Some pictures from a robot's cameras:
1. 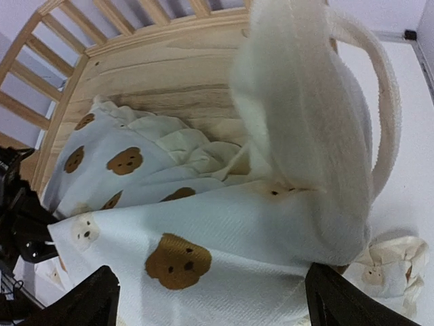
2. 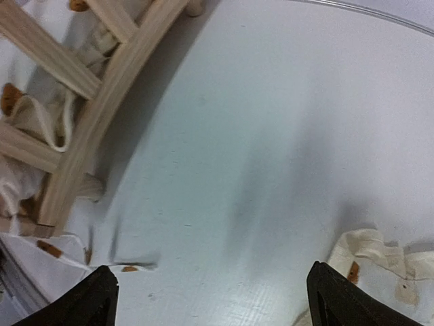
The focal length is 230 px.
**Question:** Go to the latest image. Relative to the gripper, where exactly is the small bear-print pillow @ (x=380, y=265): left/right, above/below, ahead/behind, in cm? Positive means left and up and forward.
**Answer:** -16.7, -8.2, 5.2

